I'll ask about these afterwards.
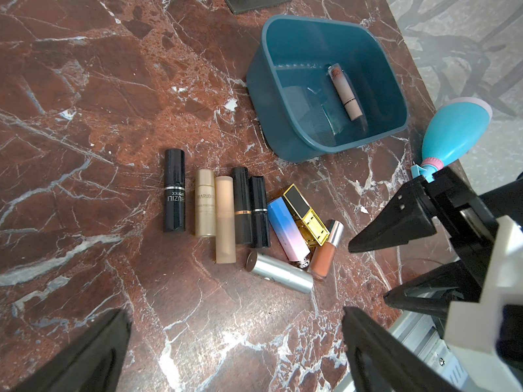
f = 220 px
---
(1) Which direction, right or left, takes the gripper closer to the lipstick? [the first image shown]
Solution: Left
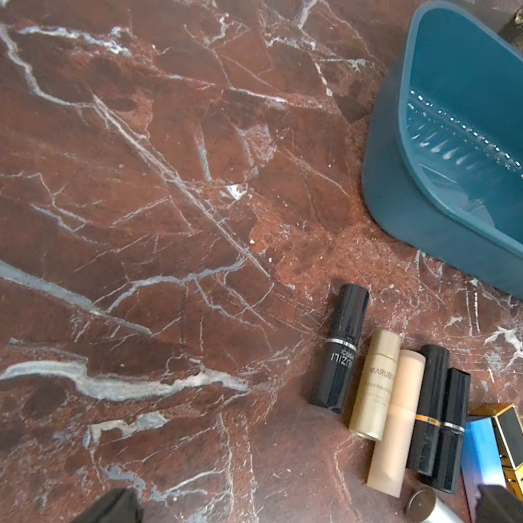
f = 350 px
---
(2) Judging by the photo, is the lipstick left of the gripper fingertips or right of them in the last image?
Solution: Right
